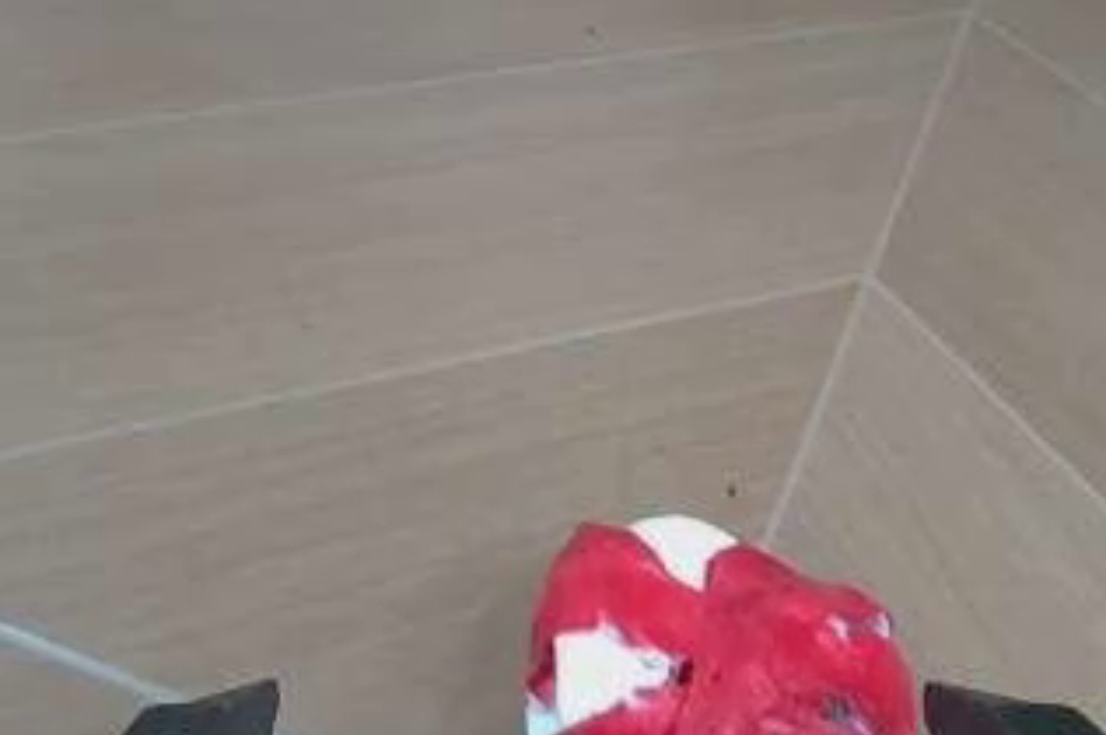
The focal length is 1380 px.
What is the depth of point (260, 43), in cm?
46.6
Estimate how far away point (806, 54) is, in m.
0.49
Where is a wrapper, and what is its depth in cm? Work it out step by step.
Pixel: (712, 680)
Edge pixels: (526, 673), (911, 673)
Span in the image = 911 - 526 = 385 px
True span ≈ 6.5 cm
Distance from the camera = focal length × true span / span in the image = 1380 × 6.5 / 385 = 23.3 cm
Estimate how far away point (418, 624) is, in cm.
27.4
